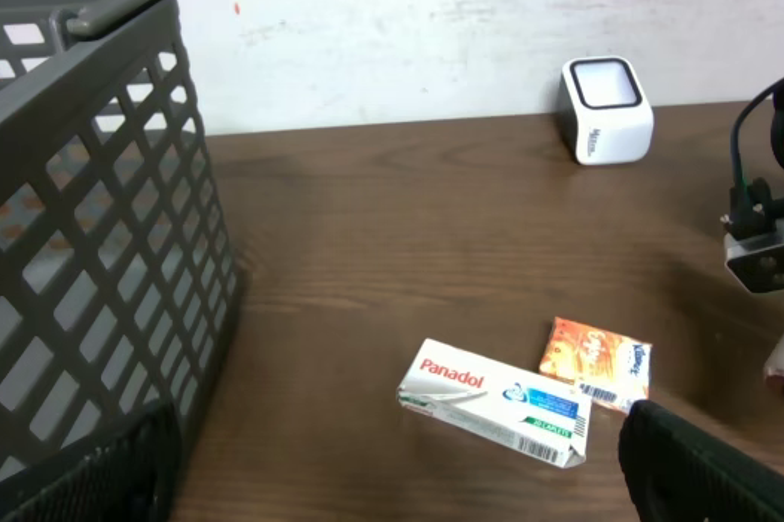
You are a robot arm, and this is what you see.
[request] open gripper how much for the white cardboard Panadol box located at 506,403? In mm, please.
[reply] 53 millimeters
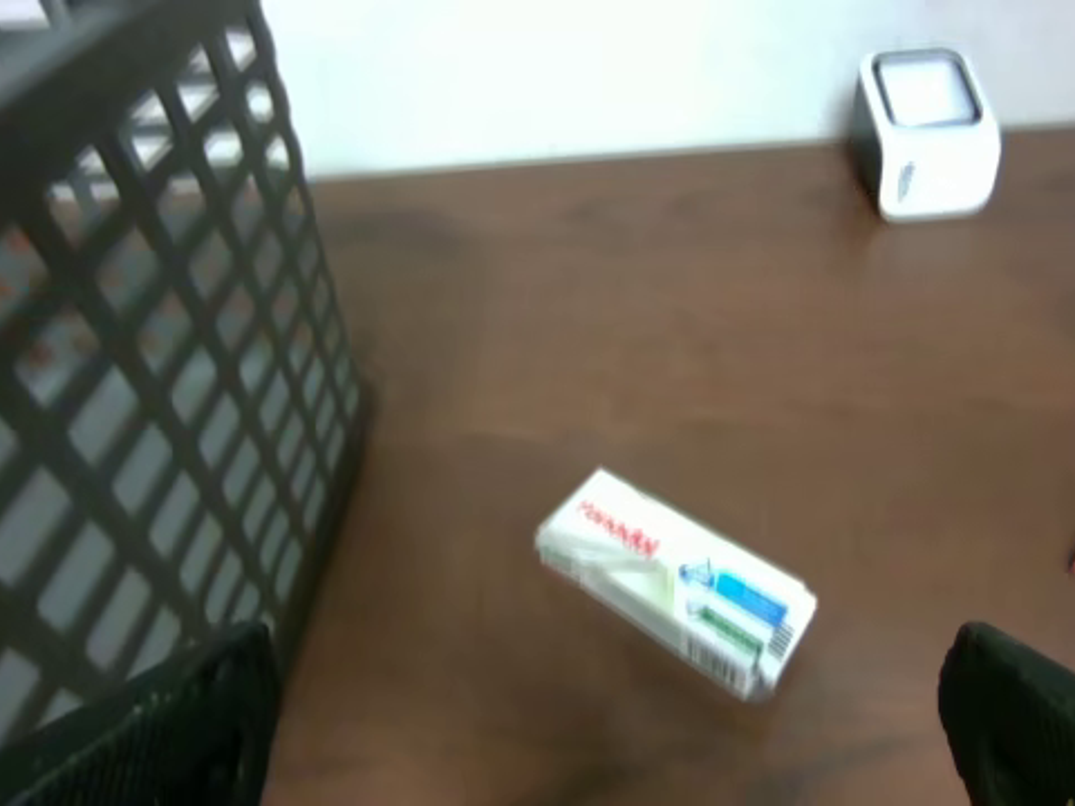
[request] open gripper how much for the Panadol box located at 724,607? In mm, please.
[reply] 55 millimeters
